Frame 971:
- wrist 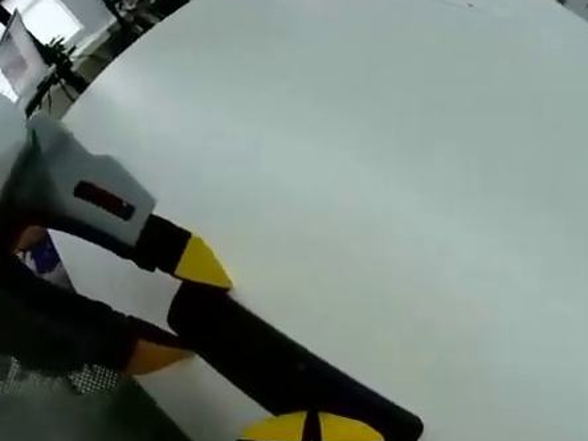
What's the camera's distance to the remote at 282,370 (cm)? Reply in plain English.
I'd say 12.9 centimeters.
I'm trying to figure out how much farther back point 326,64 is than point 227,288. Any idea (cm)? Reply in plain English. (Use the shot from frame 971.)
About 8.2 centimeters.
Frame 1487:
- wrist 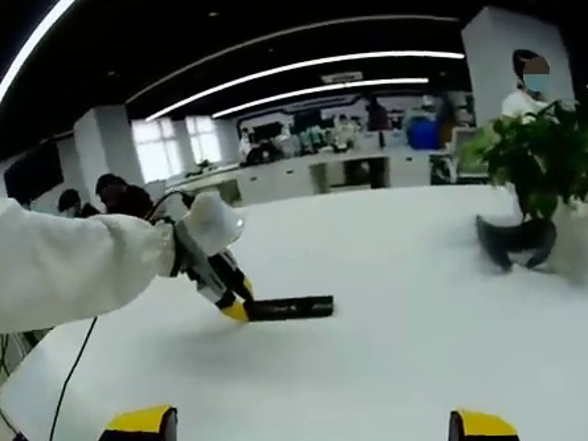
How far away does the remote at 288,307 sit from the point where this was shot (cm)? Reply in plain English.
Close to 41.1 centimeters.
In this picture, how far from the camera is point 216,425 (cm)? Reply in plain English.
Maybe 23.8 centimeters.
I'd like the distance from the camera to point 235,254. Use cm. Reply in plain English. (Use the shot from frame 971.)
Estimated at 17.4 centimeters.
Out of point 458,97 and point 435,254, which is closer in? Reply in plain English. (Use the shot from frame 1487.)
The nearer one is point 435,254.
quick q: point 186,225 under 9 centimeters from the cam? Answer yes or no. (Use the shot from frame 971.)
no
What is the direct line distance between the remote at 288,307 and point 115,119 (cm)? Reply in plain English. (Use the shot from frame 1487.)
Approximately 407.8 centimeters.
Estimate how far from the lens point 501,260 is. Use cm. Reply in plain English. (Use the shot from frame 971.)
Approximately 12.9 centimeters.
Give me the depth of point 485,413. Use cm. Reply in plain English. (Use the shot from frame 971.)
Around 9.5 centimeters.
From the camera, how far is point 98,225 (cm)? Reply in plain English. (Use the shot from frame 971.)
I'd estimate 8.9 centimeters.
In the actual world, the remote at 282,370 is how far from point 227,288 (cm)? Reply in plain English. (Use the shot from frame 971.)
The distance is about 5.8 centimeters.
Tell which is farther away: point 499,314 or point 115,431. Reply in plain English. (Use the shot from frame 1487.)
Point 499,314.
